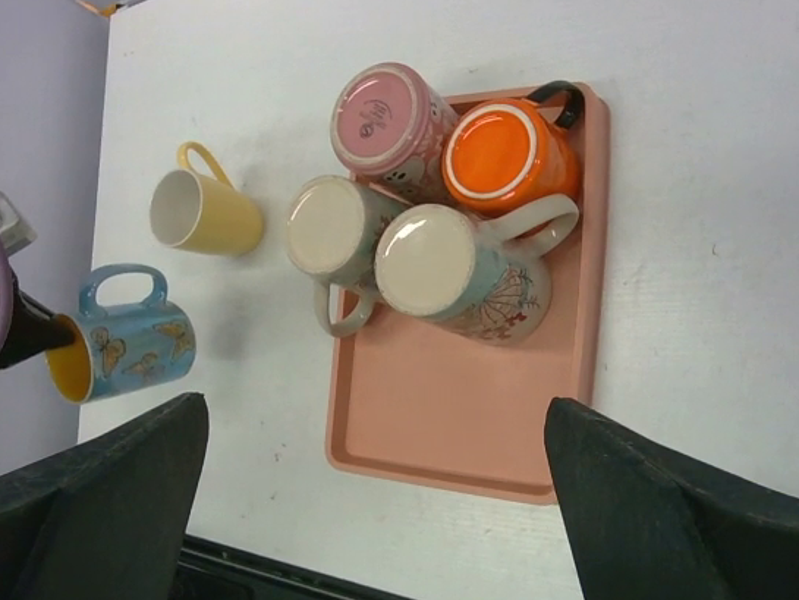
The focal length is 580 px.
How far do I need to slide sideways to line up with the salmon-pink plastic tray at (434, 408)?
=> 4.6 cm right
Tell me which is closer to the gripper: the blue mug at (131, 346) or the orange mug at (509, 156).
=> the orange mug
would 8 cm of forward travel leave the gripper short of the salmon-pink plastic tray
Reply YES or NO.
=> YES
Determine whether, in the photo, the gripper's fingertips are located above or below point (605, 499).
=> above
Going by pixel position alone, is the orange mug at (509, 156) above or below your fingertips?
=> above
